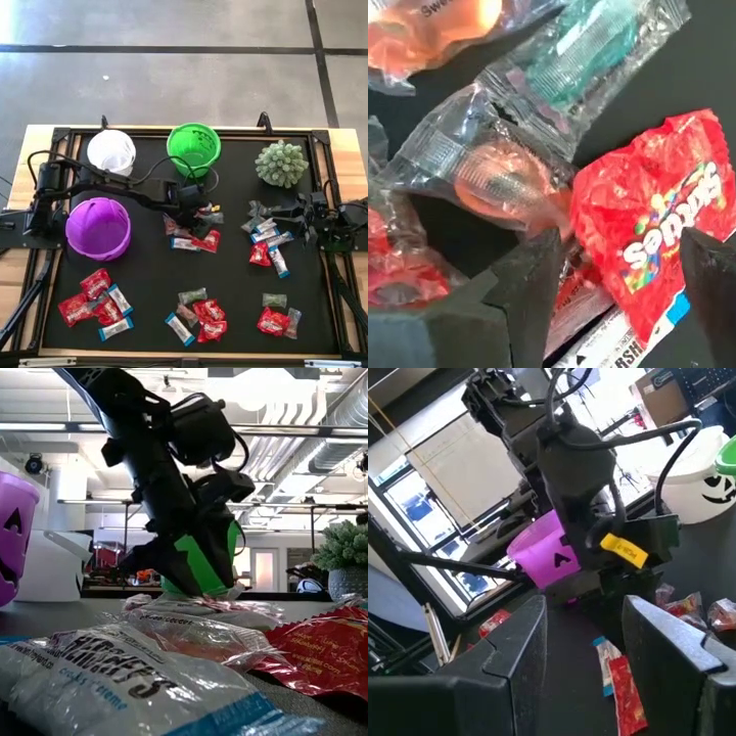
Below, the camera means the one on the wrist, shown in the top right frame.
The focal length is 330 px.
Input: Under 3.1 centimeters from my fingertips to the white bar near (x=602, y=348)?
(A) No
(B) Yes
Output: (A) No
